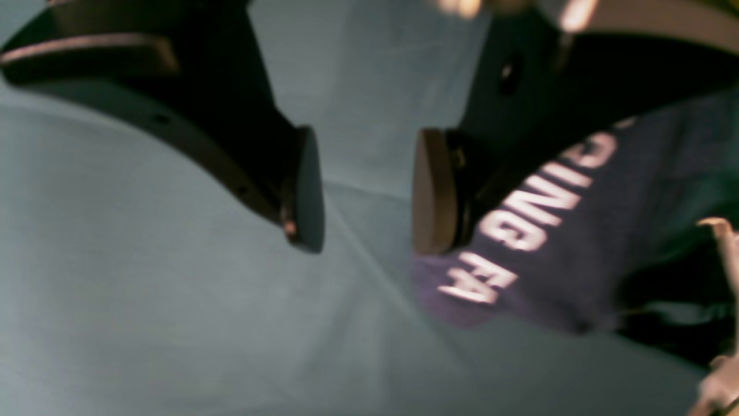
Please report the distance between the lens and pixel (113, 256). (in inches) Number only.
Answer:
9.0
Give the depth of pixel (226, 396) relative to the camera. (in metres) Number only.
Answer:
0.283
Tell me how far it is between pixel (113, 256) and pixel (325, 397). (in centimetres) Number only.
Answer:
22.1
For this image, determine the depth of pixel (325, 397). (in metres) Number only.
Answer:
0.303
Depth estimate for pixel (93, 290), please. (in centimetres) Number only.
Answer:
23.4
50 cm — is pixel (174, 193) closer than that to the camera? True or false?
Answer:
True
